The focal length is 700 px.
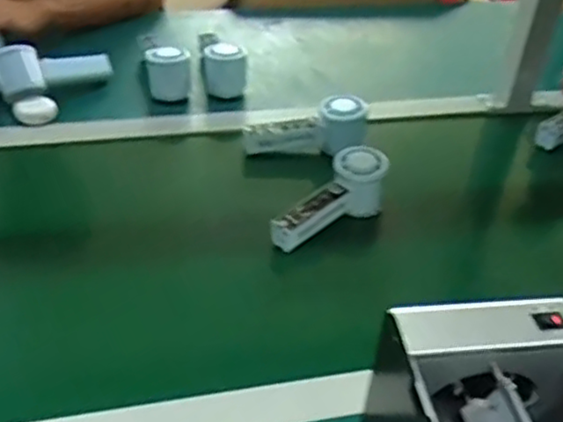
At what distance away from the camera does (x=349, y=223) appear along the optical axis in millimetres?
797

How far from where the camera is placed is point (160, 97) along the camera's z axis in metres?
0.941

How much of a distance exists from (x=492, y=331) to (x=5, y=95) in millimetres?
692

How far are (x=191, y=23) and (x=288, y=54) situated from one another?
18.8cm

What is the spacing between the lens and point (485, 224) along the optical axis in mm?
1148

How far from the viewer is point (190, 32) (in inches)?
42.99

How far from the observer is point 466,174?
1.095m

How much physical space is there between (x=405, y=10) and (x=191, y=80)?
500mm

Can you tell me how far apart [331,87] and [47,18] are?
1.386 feet

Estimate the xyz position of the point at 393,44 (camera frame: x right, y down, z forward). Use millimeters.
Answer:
(186, -277, 1159)

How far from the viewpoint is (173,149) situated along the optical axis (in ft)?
3.379

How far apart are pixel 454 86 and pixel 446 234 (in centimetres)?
26.0

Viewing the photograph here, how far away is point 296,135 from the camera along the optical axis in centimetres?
86.1

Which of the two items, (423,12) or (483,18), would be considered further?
(423,12)

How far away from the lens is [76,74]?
93.3 centimetres

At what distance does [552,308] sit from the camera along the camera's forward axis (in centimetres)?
46.5

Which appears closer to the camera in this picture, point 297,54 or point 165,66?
point 165,66

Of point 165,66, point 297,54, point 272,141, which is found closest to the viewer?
point 272,141

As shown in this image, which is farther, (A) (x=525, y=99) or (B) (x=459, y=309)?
(A) (x=525, y=99)

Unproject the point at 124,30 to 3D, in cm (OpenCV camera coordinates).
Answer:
(-23.8, -27.4, 105.4)

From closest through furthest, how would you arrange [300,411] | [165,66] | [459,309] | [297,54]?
[459,309] < [300,411] < [165,66] < [297,54]

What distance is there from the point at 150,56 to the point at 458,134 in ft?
1.564

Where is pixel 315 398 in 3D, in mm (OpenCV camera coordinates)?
(27, 149, 553)
